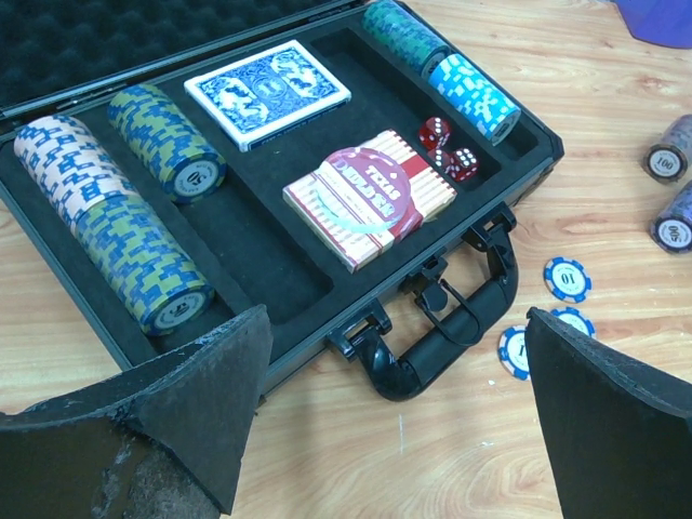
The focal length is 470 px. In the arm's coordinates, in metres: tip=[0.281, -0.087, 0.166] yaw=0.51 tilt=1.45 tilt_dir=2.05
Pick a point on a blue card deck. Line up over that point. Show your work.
Blue card deck: at (264, 94)
Spot straight below the gripper: (346, 426)
Gap right in the picture ~ -0.075 m
Gap up in the picture ~ 0.196 m
Picture right, in the arm's axes = (cos(yaw), sin(yaw)) = (cos(0.51), sin(0.51)) = (0.873, 0.488)
Picture up, in the arm's axes = (-sin(yaw), cos(yaw)) = (-0.488, 0.873)
Move = gap right * picture right + gap up * picture up = -0.075 * (0.873, 0.488) + 0.196 * (-0.488, 0.873) = (-0.161, 0.135) m
Target = tip + move = (0.281, -0.087) + (-0.161, 0.135) = (0.120, 0.048) m
Distance to move = sqrt((-0.161)**2 + 0.135**2) = 0.210 m
Lined up to begin with (within 0.02 m)? 0.210 >= 0.02, so no
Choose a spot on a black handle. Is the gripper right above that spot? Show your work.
Black handle: at (401, 377)
Spot straight below the gripper: (346, 426)
Gap right in the picture ~ 0.028 m
Gap up in the picture ~ 0.024 m
Picture right, in the arm's axes = (cos(yaw), sin(yaw)) = (cos(0.51), sin(0.51)) = (0.873, 0.488)
Picture up, in the arm's axes = (-sin(yaw), cos(yaw)) = (-0.488, 0.873)
Move = gap right * picture right + gap up * picture up = 0.028 * (0.873, 0.488) + 0.024 * (-0.488, 0.873) = (0.013, 0.035) m
Target = tip + move = (0.281, -0.087) + (0.013, 0.035) = (0.294, -0.052) m
Distance to move = sqrt(0.013**2 + 0.035**2) = 0.037 m
Lined up (within 0.02 m)? 0.037 >= 0.02, so no
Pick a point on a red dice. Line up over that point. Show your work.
Red dice: at (436, 129)
Spot straight below the gripper: (346, 426)
Gap right in the picture ~ 0.047 m
Gap up in the picture ~ 0.203 m
Picture right, in the arm's axes = (cos(yaw), sin(yaw)) = (cos(0.51), sin(0.51)) = (0.873, 0.488)
Picture up, in the arm's axes = (-sin(yaw), cos(yaw)) = (-0.488, 0.873)
Move = gap right * picture right + gap up * picture up = 0.047 * (0.873, 0.488) + 0.203 * (-0.488, 0.873) = (-0.058, 0.200) m
Target = tip + move = (0.281, -0.087) + (-0.058, 0.200) = (0.223, 0.113) m
Distance to move = sqrt((-0.058)**2 + 0.200**2) = 0.208 m
Lined up to begin with (within 0.02 m)? 0.208 >= 0.02, so no
